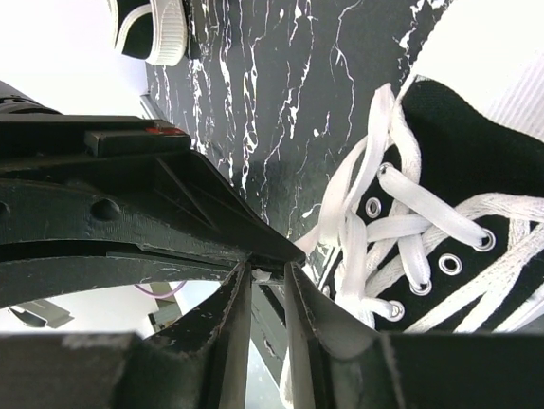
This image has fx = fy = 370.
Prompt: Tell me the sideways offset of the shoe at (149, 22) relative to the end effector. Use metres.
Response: It's 0.133 metres left.

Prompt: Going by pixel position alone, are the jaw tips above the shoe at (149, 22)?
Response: No.

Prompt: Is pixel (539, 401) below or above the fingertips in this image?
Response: In the image, pixel (539, 401) is below the fingertips.

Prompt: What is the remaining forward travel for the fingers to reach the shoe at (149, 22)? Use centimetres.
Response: Roughly 35.6 centimetres.

